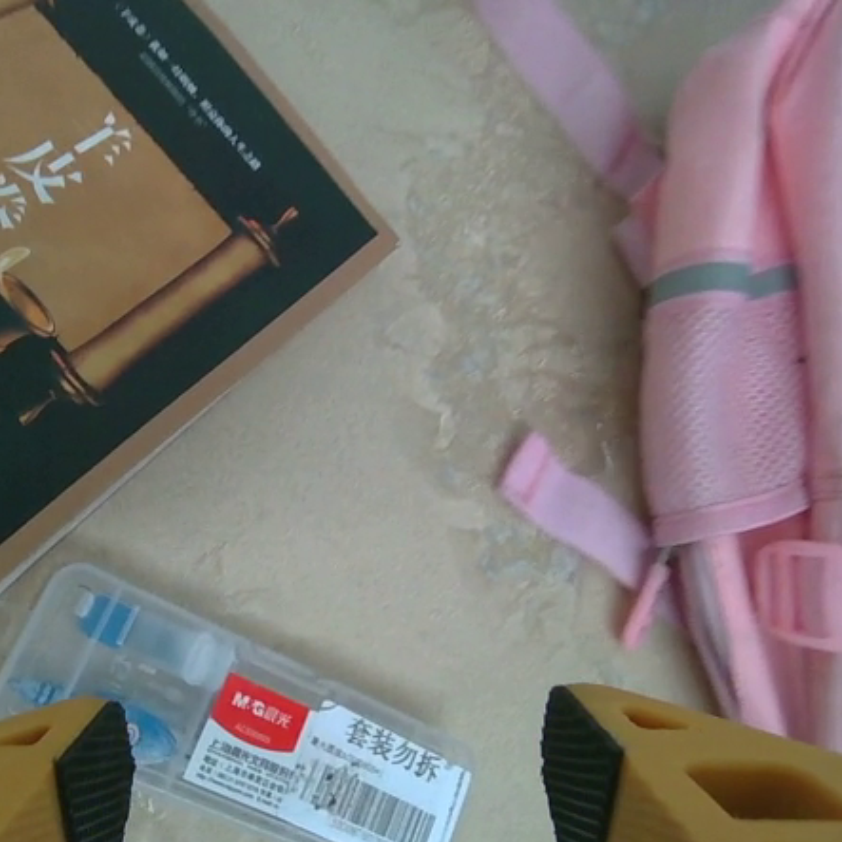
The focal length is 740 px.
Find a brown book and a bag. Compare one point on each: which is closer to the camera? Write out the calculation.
Brown book: pixel (23, 227), depth ≈ 18.3 cm
Bag: pixel (784, 217), depth ≈ 23.9 cm
Compare the depths: 18.3 < 23.9
Answer: brown book
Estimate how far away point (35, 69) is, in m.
0.193
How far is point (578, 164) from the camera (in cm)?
29.4
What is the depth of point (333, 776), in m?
0.188
